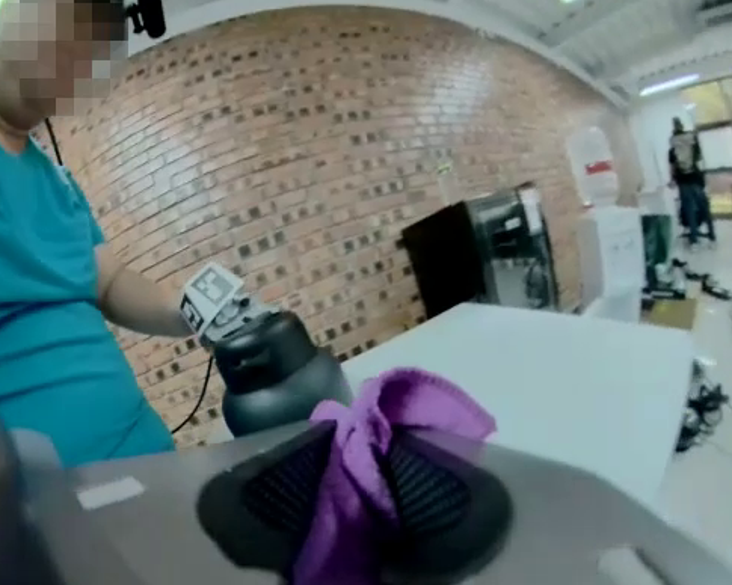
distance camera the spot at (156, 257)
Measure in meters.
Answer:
0.670
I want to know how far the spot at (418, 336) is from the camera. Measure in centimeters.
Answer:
58.8
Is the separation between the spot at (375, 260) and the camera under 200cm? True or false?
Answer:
true
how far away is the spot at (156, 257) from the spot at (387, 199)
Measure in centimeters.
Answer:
94.4
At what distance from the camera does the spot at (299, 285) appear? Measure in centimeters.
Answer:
84.6
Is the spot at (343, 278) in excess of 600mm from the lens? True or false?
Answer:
true
